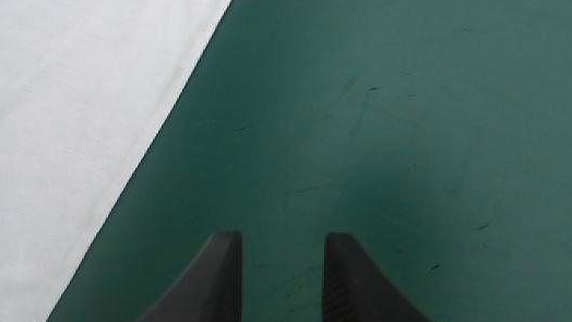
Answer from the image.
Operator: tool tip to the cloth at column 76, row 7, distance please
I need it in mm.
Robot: around 281 mm
